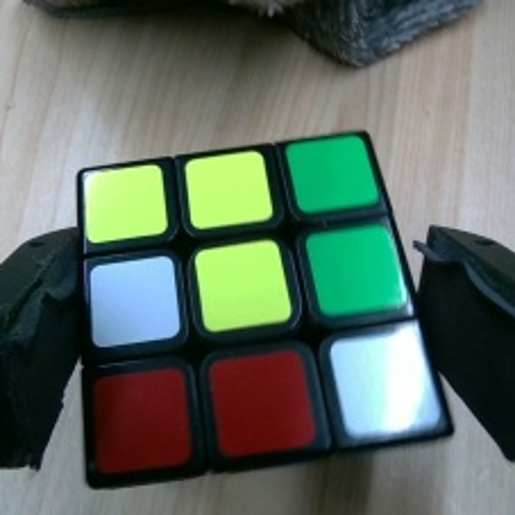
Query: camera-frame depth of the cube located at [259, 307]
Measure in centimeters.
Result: The depth is 8.6 cm.
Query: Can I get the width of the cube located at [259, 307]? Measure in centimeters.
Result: That'd be about 5.7 cm.
